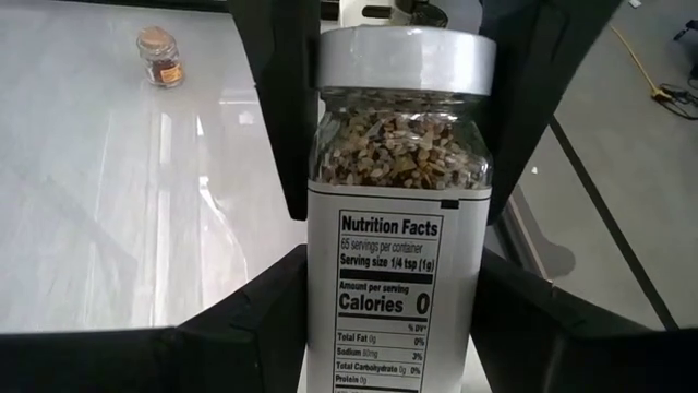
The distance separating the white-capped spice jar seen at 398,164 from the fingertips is 0.040 m.
